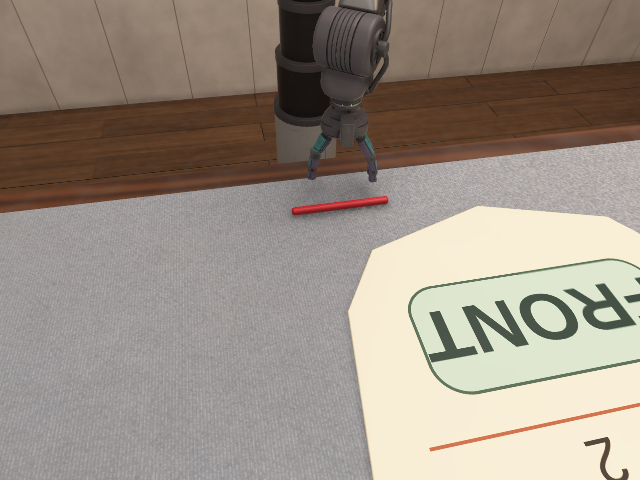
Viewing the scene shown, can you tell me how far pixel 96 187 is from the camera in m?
0.630

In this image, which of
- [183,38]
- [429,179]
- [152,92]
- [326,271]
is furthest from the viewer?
[152,92]

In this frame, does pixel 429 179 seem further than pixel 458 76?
No

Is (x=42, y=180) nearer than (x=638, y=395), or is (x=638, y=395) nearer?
(x=638, y=395)

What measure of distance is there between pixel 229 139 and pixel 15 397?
1.671 metres

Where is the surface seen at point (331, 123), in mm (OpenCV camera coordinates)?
(14, -137, 538)

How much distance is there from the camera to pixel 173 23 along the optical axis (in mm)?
1941

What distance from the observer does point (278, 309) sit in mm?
492

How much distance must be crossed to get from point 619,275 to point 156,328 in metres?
0.522

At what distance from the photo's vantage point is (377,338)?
46.7 cm

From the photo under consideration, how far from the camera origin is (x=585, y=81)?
240.2cm

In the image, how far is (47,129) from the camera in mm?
2005

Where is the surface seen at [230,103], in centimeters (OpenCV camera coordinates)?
(-42.7, -65.1, 218.1)

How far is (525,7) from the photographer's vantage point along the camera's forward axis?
2208 mm

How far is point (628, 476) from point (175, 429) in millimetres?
388

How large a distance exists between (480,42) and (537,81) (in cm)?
38.2

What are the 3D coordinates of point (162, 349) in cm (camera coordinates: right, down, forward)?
(-15.7, 10.9, 45.7)

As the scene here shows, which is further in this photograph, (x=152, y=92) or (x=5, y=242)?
(x=152, y=92)

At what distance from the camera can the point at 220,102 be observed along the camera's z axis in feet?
7.169

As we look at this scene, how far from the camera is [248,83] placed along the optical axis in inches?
86.80

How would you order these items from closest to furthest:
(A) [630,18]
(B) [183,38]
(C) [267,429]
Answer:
(C) [267,429], (B) [183,38], (A) [630,18]

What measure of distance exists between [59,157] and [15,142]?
0.795 feet

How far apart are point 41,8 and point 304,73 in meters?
1.483
